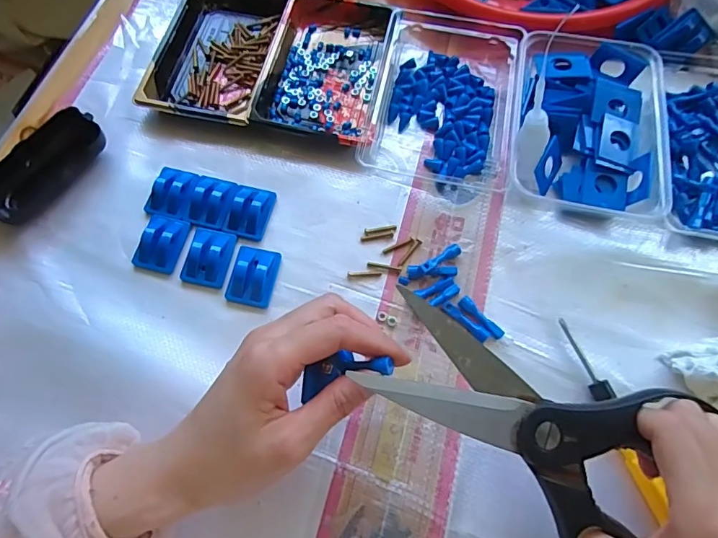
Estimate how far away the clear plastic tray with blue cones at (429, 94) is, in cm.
41.1
